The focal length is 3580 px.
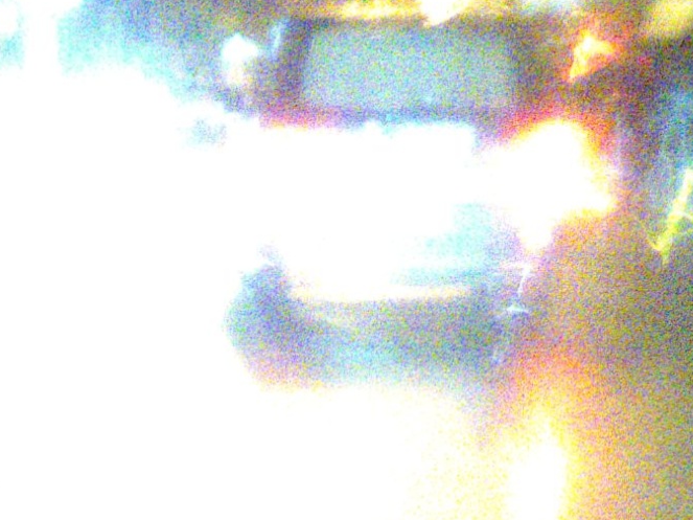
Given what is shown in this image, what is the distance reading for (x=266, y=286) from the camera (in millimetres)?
21562

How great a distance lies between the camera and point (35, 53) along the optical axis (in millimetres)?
71050

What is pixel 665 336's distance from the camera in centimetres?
2130

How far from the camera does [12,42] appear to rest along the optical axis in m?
71.0

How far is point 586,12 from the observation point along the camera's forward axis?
118 ft

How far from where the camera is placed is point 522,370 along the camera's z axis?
846 inches

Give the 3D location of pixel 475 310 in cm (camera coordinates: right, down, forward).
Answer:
(77, 30, 2151)

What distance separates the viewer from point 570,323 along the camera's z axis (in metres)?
21.5

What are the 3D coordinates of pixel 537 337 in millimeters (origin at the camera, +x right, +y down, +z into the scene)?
(1143, 461, 21459)

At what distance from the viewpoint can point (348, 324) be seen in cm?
2151

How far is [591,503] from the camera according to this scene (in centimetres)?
1296
